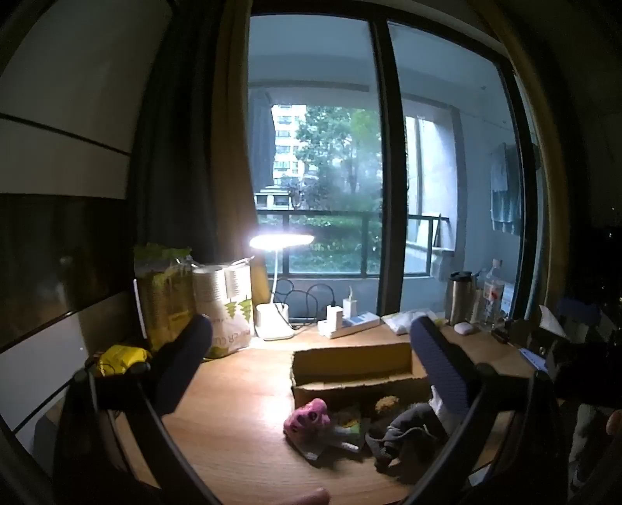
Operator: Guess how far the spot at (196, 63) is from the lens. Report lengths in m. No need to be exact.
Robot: 0.48
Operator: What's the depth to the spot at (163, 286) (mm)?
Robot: 429
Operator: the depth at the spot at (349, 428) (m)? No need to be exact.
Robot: 0.27
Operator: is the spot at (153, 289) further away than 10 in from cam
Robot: yes
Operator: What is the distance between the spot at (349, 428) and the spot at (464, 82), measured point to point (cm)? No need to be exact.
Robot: 210
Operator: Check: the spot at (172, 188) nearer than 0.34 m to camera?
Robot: no
